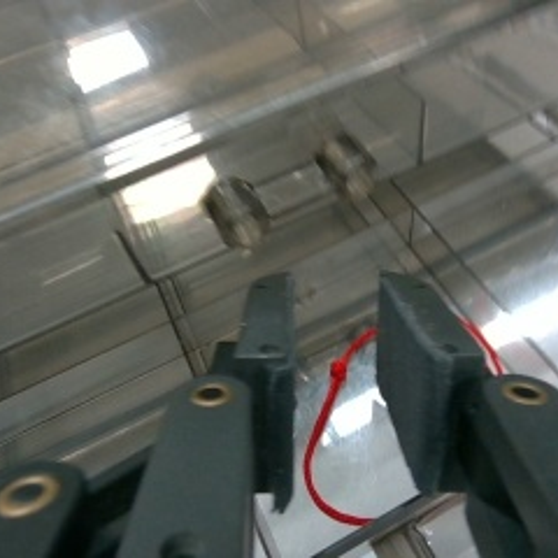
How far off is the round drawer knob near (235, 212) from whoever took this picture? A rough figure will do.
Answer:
Approximately 4in.
